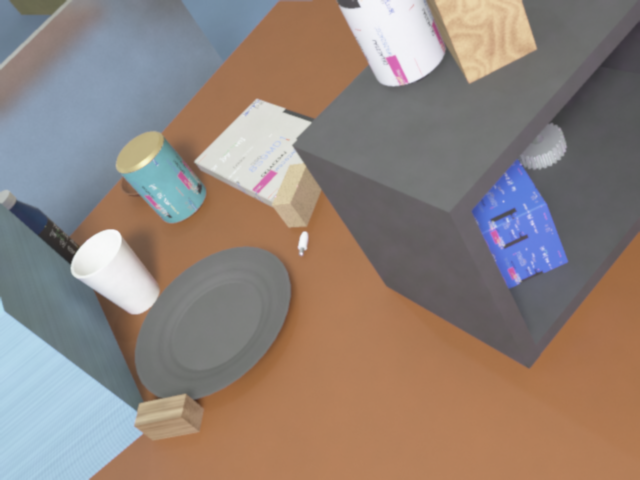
The distance from the camera to the cup at (118, 274) minus the distance to the block at (169, 417) comes out to 12.9 centimetres.
A string stretched from the gear at (544, 148) to the cup at (118, 274) would measure 49.7 centimetres.
Between the spot at (433, 282) and the plate at (212, 323), the more distant from the lens is the plate at (212, 323).
